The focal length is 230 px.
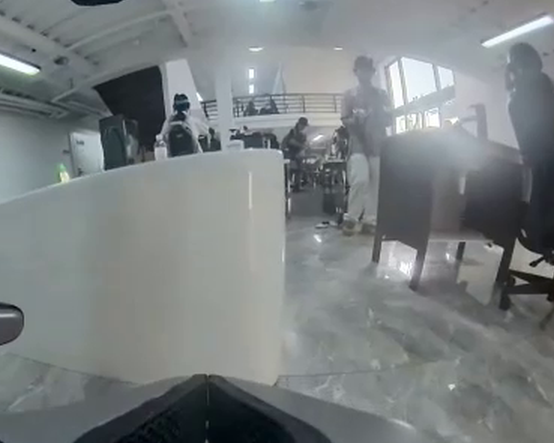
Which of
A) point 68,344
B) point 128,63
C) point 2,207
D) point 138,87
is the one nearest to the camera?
point 2,207

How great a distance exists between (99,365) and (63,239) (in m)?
0.381

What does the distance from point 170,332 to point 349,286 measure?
3.044 feet

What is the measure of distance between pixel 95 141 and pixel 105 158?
2.362m

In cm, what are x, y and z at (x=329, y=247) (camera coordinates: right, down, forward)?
(41.5, 19.2, 182.0)

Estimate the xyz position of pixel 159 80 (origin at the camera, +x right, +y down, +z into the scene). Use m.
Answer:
(-1.822, -2.533, 3.350)

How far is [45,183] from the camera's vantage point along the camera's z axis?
9.748 ft

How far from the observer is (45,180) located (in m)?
2.970

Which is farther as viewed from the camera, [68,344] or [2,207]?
[68,344]

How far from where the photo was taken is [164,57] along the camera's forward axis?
117.08 inches

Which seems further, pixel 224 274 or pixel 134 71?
pixel 134 71

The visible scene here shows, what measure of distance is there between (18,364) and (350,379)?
1.117m

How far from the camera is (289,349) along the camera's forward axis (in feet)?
2.158

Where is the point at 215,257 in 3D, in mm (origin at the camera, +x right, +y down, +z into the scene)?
(-116, 68, 418)

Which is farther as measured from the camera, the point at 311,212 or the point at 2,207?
the point at 311,212

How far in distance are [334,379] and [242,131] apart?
12.049 feet

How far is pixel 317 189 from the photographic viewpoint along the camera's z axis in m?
3.870

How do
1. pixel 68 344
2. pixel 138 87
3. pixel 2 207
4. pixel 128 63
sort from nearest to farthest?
pixel 2 207 < pixel 68 344 < pixel 128 63 < pixel 138 87

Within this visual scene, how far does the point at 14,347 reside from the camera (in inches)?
14.79

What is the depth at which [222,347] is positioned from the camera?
0.446 meters

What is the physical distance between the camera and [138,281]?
40.1 centimetres

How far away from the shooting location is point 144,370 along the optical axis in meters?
0.433

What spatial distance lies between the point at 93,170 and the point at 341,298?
20.034 feet
